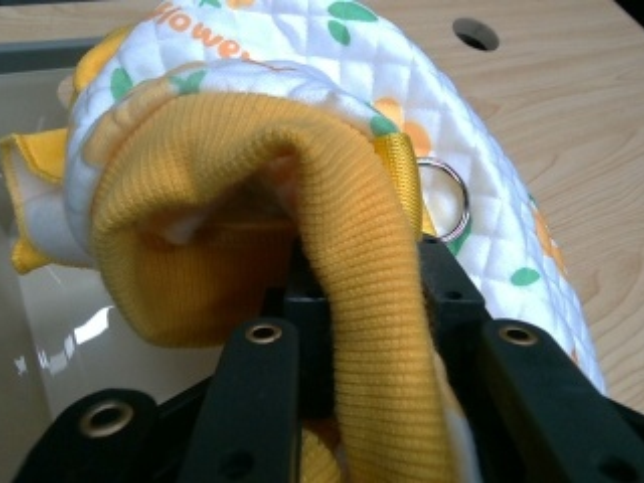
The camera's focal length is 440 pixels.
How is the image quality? Fairly well lit but a little soft.
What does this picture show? A black gripper is holding the yellow ribbed edge of a quilted white garment with a floral print, next to a greyish bin on a light wood-grain surface.
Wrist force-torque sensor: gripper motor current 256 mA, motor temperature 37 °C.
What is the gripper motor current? 256 mA
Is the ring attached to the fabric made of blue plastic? No, the ring is silver and looks like metal.
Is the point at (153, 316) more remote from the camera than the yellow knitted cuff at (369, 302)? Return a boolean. true
